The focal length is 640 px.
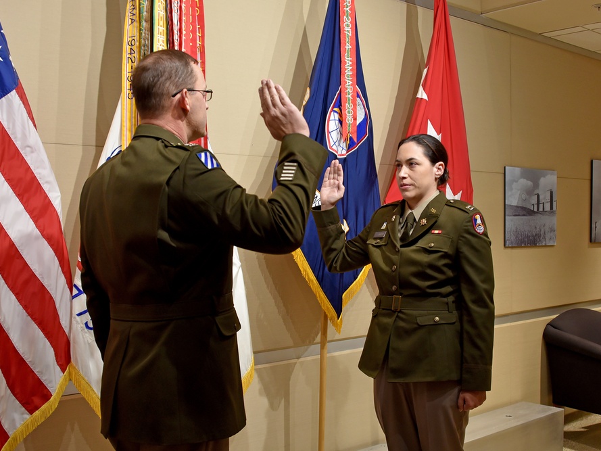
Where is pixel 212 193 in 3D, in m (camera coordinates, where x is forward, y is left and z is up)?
(1.38, 0.19, 0.07)

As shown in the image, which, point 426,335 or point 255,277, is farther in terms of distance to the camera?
point 255,277

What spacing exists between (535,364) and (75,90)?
3.74 meters

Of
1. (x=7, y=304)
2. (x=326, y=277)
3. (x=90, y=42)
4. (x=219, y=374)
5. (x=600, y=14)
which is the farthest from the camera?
(x=600, y=14)

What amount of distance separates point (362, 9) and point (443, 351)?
6.89ft

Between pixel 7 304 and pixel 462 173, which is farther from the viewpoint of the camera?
pixel 462 173

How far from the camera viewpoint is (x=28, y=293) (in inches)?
87.7

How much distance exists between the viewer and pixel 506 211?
4489 mm

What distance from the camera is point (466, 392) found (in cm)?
235

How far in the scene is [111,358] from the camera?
5.14 feet

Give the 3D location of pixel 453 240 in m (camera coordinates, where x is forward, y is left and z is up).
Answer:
(2.40, -0.58, -0.06)

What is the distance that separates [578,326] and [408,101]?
7.18ft

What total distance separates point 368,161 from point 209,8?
1.09 m

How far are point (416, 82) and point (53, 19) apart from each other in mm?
2196

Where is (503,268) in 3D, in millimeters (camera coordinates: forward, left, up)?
(4469, -1421, -303)

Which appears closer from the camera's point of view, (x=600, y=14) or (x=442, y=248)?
(x=442, y=248)

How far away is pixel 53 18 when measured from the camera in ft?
8.41

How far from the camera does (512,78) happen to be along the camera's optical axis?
4539 millimetres

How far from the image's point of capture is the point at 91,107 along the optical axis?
2.67 metres

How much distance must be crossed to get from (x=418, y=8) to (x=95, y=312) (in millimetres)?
2984

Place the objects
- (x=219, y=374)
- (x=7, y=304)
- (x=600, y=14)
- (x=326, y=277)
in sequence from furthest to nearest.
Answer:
(x=600, y=14) → (x=326, y=277) → (x=7, y=304) → (x=219, y=374)

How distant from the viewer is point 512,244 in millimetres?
4535

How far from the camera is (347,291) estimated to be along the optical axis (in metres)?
3.26
